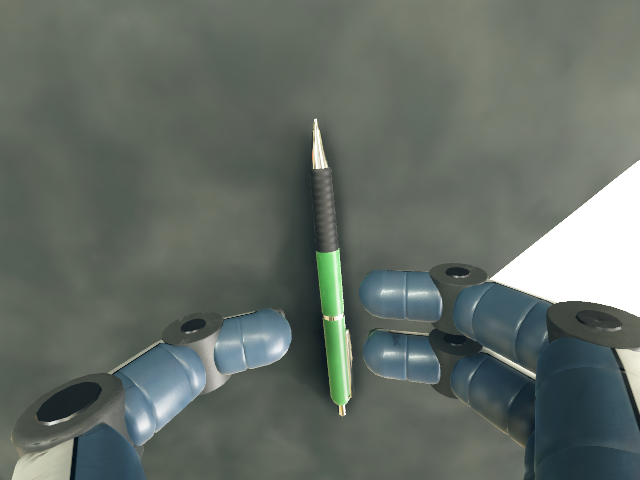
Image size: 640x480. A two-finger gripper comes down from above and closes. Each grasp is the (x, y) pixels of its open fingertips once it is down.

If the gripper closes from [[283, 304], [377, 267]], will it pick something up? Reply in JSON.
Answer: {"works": true}

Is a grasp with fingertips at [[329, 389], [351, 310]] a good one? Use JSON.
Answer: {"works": false, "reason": "too_narrow"}

